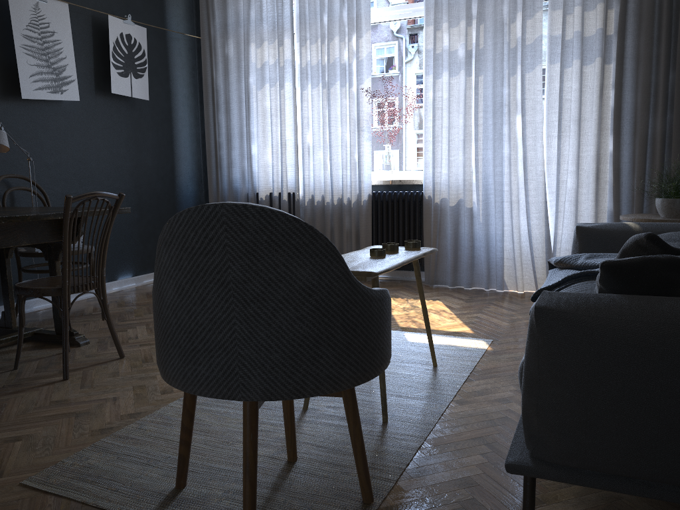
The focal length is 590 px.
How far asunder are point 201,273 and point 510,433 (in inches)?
48.7

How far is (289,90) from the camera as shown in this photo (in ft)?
16.4

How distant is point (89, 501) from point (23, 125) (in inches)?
123

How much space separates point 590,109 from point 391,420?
2948 millimetres

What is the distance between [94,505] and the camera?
157cm

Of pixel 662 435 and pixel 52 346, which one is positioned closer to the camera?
pixel 662 435

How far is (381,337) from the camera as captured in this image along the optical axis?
149cm

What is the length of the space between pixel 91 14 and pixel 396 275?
3094mm

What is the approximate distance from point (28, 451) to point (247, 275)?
3.85 feet

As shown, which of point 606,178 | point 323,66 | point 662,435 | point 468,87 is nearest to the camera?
point 662,435

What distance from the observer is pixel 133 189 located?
15.9 ft

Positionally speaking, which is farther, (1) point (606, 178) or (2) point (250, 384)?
(1) point (606, 178)

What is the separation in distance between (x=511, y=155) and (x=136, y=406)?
311 centimetres

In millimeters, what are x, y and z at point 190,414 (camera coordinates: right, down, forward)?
(-409, 411, 1609)

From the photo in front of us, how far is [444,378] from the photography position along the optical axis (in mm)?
2505

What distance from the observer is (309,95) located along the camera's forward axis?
4902 millimetres

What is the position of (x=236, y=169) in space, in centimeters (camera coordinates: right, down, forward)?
(-94, -86, 533)

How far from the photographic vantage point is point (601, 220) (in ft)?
13.4

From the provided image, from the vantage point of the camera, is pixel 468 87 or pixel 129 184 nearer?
pixel 468 87

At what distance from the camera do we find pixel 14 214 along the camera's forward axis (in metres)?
2.62

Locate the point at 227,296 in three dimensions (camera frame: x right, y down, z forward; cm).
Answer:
(-25, 7, 129)

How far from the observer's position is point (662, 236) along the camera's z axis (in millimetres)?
1625

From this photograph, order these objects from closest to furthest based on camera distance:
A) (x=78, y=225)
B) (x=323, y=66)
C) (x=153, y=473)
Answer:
(x=153, y=473) → (x=78, y=225) → (x=323, y=66)
